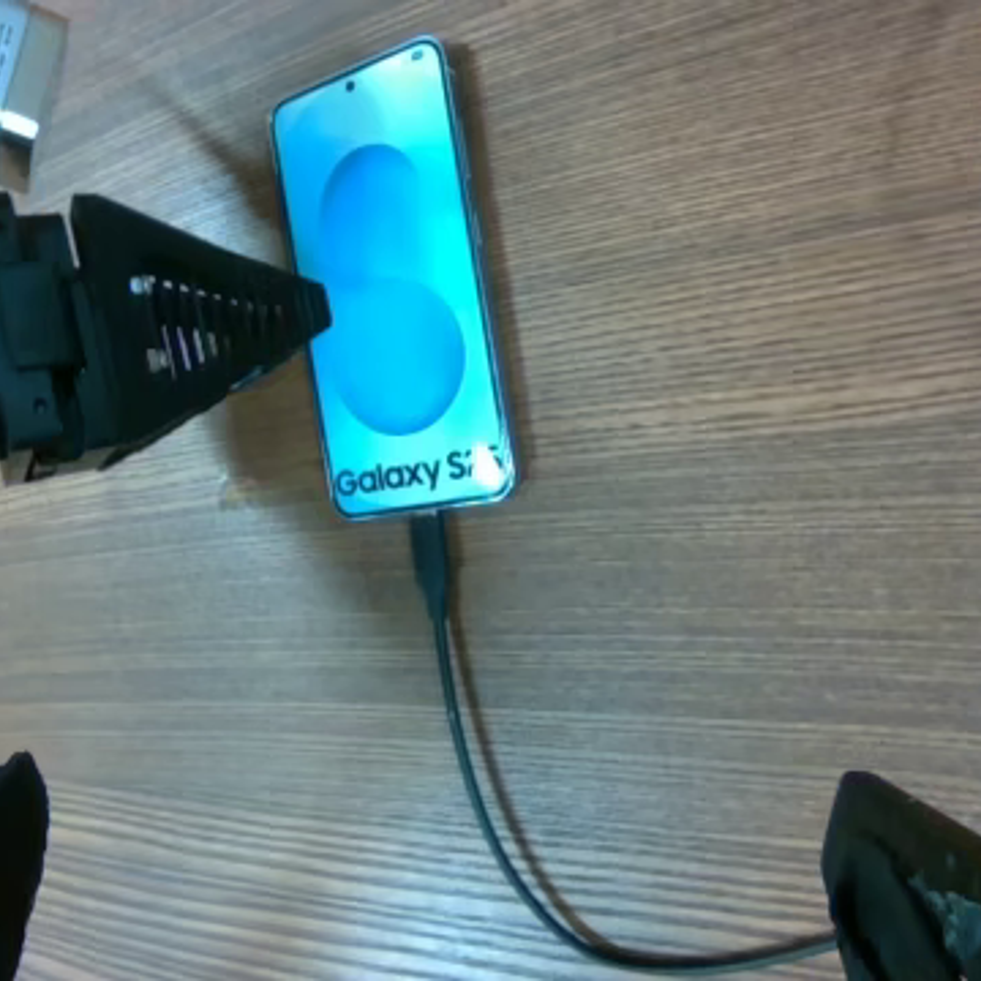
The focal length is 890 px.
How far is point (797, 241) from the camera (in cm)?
24.0
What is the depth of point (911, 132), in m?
0.225
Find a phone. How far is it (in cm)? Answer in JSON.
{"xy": [369, 132], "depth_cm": 28.6}
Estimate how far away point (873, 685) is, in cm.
24.2
